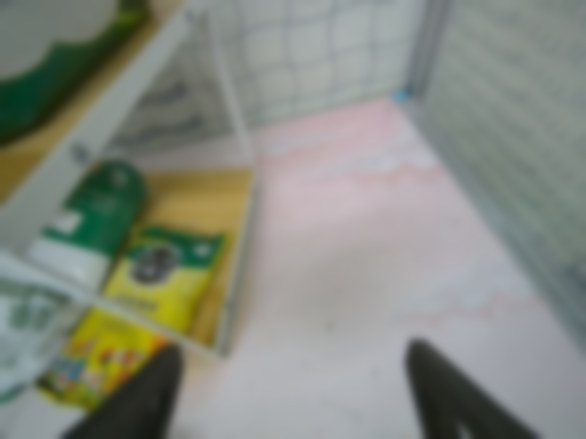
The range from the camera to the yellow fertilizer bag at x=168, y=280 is 8 inches.
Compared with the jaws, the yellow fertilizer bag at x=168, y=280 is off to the left.
